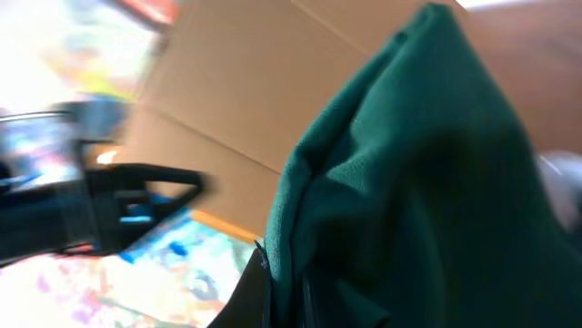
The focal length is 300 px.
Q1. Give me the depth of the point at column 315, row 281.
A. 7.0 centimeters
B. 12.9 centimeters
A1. A

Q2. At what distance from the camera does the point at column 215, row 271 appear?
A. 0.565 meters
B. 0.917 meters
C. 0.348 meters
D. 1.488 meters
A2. B

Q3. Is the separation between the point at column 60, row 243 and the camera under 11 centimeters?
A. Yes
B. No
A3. B

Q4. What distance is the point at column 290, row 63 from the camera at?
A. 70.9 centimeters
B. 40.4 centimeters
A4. A

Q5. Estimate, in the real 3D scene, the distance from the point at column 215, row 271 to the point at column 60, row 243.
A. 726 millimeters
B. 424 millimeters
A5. A

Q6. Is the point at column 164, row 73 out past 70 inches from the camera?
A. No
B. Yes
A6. A

